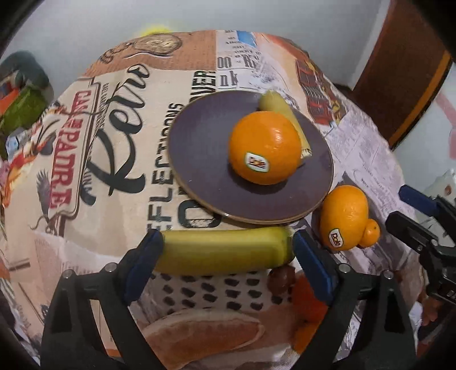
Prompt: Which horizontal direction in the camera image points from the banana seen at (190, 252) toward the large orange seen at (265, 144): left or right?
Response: right

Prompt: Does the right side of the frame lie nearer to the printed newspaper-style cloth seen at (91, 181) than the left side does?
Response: no

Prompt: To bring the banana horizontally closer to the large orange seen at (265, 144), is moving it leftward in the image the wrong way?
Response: yes

